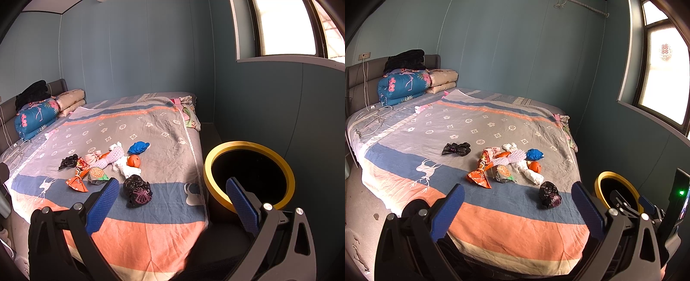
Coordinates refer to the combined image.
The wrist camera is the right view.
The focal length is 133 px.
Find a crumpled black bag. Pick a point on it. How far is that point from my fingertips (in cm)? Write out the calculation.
Where the fingertips would meet: pixel (517, 181), depth ≈ 13.1 cm
Crumpled black bag: pixel (549, 195), depth ≈ 36.7 cm
Ahead = object depth − fingertip depth = 36.7 − 13.1 = 23.6 cm
Right of the fingertips ≈ 9.5 cm
Down from the fingertips ≈ 10.7 cm
Total distance = √(ahead² + right² + down²) = √(23.6² + 9.5² + 10.7²) = 27.6 cm
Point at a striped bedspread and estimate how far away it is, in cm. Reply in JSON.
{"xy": [495, 218], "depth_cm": 31.2}
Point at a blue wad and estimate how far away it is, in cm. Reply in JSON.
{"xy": [533, 154], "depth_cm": 57.7}
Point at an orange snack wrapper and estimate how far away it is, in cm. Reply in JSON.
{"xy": [481, 172], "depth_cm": 40.5}
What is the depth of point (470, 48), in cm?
160.1
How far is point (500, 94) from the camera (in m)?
1.763
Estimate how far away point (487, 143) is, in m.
0.640
